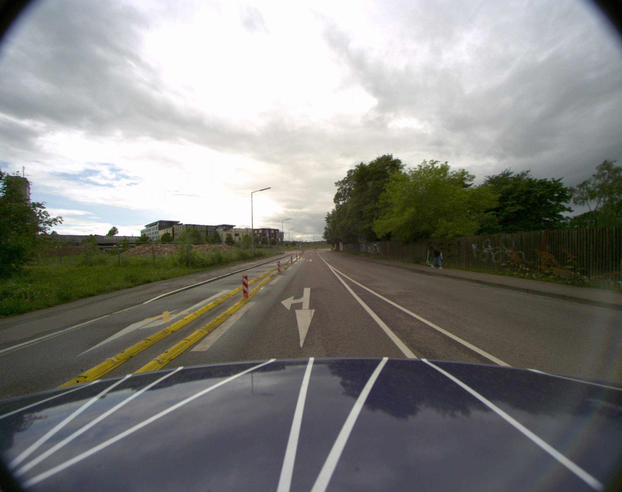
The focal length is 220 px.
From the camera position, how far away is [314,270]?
51.3 ft

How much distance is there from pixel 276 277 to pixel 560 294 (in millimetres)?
11373

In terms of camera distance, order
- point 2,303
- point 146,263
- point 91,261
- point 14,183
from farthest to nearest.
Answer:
point 91,261
point 146,263
point 14,183
point 2,303

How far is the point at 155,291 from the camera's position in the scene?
340 inches

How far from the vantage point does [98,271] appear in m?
13.9

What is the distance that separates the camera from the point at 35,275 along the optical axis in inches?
457

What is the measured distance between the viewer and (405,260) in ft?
67.6

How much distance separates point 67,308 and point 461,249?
59.6 feet

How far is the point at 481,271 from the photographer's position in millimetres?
12188

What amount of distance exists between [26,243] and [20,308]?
24.4 feet

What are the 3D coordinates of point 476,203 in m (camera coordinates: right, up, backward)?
(11.79, 3.24, -15.65)

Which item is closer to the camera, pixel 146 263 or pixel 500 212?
pixel 146 263

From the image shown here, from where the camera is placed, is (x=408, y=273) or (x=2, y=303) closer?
(x=2, y=303)

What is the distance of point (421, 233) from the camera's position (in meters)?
16.0

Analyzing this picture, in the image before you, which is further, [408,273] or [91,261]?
[91,261]

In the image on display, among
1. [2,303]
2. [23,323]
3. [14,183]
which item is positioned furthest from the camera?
[14,183]

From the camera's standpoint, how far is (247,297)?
6.55m

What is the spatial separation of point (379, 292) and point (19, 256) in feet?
51.8

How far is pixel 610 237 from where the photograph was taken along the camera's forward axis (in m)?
7.21

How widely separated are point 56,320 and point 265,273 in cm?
938

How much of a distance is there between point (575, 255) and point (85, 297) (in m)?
17.3

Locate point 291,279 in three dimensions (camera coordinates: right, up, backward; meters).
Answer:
(-1.09, -1.61, -11.23)

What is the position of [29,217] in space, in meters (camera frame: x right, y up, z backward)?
(-13.34, 1.44, -10.31)
